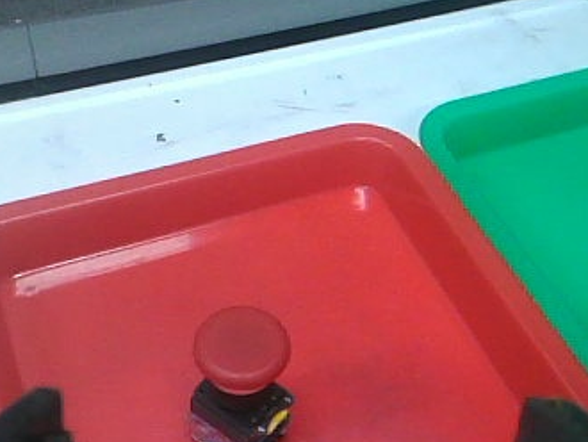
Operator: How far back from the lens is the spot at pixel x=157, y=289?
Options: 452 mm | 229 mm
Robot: 452 mm
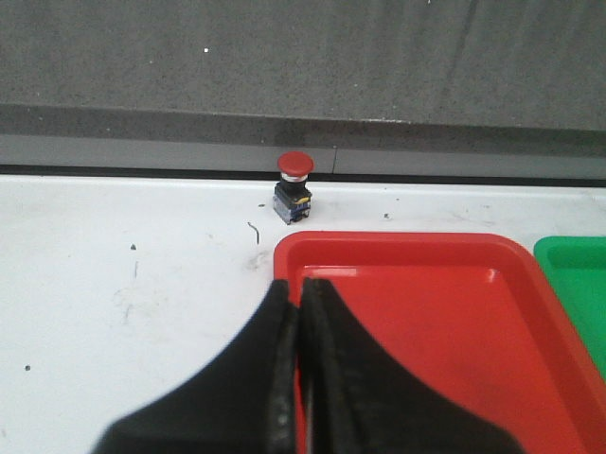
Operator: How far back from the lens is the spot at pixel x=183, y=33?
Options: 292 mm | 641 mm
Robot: 641 mm
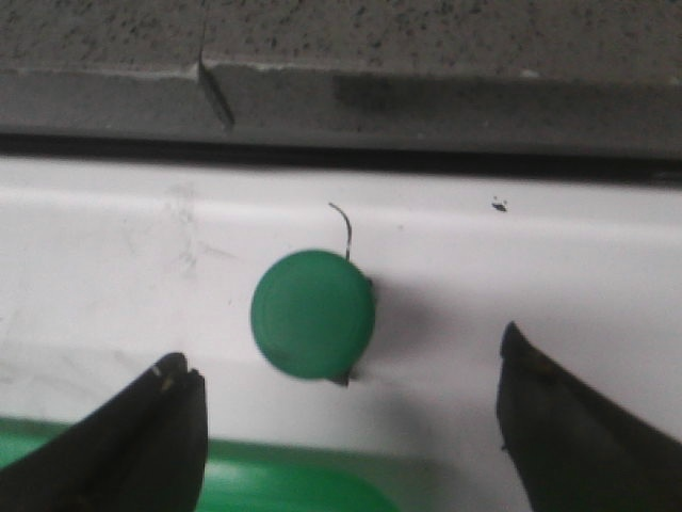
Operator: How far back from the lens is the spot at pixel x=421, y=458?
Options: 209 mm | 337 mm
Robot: 209 mm
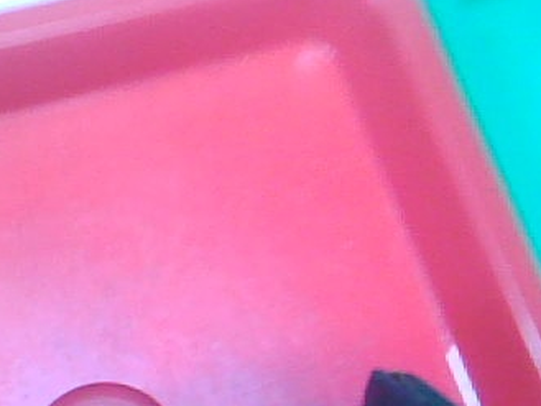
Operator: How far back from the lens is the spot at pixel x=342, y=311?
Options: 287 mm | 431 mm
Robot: 287 mm
